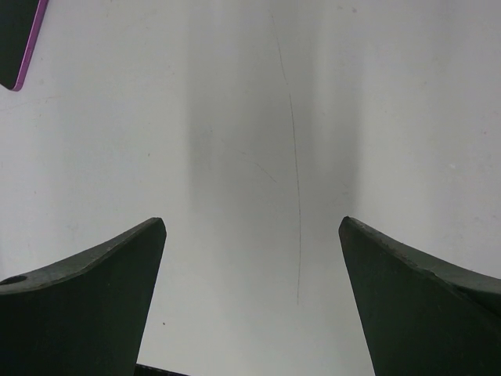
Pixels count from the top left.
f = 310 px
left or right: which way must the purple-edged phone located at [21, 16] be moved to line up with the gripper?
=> Right
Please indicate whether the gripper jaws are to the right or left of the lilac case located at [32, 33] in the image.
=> Right
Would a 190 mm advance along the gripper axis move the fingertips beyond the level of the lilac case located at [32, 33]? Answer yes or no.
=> No
